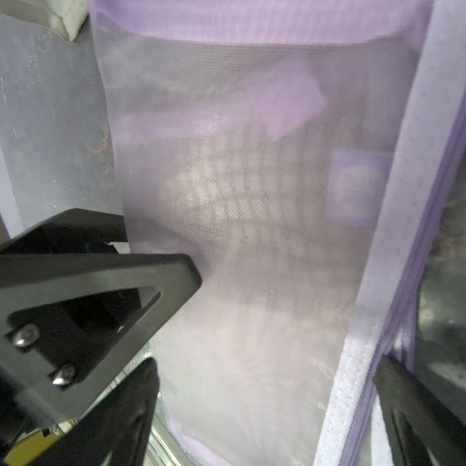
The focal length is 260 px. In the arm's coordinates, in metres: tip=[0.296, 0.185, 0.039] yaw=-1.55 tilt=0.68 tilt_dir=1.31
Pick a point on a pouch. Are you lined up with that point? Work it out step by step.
Pouch: pixel (256, 202)
Going straight down, the gripper lands at: (300, 340)
Error right in the image ≈ -0.020 m
Error up in the image ≈ 0.054 m
Image right, in the arm's axes = (cos(yaw), sin(yaw)) = (cos(-1.55), sin(-1.55)) = (0.021, -1.000)
Image up, in the arm's axes = (-sin(yaw), cos(yaw)) = (1.000, 0.021)
Move = error right × image right + error up × image up = -0.020 × (0.021, -1.000) + 0.054 × (1.000, 0.021) = (0.054, 0.021) m
Goal = tip + move = (0.296, 0.185) + (0.054, 0.021) = (0.350, 0.206) m
Distance to move = √(0.054² + 0.021²) = 0.058 m
Lined up (within 0.02 m)? 0.058 ≥ 0.02, so no
